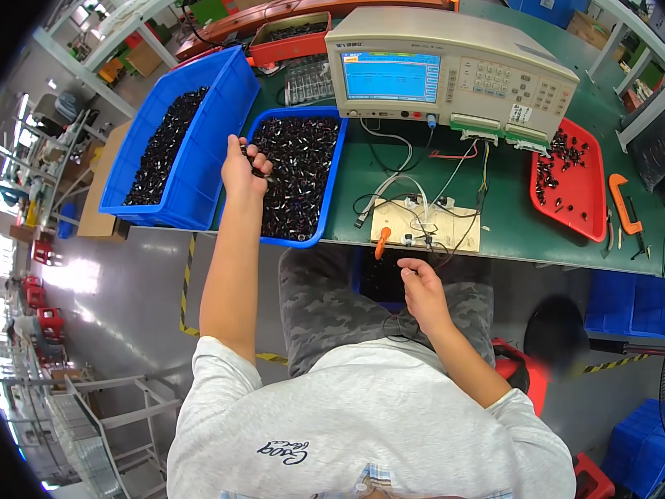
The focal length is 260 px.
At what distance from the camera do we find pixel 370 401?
1.086 feet

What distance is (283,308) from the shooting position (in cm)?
67.5

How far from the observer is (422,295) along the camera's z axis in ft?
1.29

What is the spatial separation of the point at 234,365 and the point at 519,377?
72.6cm

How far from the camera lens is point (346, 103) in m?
0.39

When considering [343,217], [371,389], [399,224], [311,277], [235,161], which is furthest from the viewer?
[311,277]

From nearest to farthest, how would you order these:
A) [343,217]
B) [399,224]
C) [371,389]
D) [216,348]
[216,348]
[371,389]
[399,224]
[343,217]

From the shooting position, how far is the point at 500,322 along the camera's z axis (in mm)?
1005

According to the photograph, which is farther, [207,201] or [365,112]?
[207,201]

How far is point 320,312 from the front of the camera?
0.61 metres

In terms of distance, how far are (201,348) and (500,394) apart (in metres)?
0.51

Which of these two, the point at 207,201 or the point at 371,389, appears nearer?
the point at 371,389

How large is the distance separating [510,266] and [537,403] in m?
0.70

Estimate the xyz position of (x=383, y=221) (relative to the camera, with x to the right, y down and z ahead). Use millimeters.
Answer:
(91, -50, 453)

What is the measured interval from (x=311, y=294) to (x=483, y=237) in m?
0.43

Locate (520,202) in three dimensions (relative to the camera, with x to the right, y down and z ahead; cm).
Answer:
(38.5, -9.9, 41.7)

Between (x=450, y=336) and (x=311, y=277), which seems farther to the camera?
(x=311, y=277)

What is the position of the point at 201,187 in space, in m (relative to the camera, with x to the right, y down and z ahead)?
(-0.289, -0.135, 0.497)

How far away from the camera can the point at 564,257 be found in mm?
367

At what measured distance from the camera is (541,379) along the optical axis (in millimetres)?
536

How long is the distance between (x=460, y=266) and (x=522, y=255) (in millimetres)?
191

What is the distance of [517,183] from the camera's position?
1.412 ft

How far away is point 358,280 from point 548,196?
0.86m
